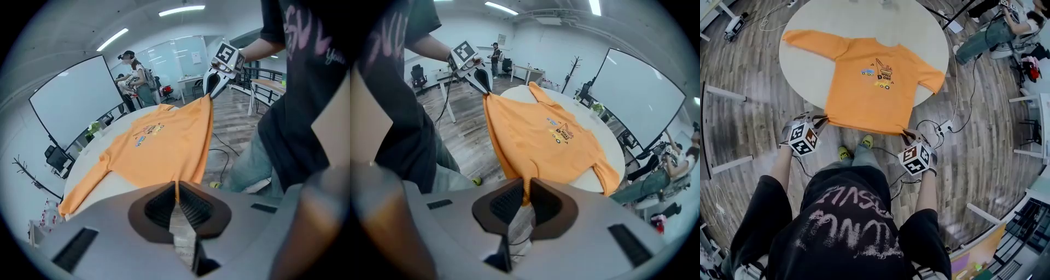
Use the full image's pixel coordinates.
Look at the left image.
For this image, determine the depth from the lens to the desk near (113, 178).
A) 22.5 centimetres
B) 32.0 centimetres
A) 22.5 centimetres

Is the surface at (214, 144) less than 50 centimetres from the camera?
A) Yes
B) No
B) No

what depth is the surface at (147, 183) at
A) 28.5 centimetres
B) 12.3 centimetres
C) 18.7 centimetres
C) 18.7 centimetres

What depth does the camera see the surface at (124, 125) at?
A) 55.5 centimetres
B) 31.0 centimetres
A) 55.5 centimetres

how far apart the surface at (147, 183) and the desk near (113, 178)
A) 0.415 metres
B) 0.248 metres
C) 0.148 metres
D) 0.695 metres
C) 0.148 metres

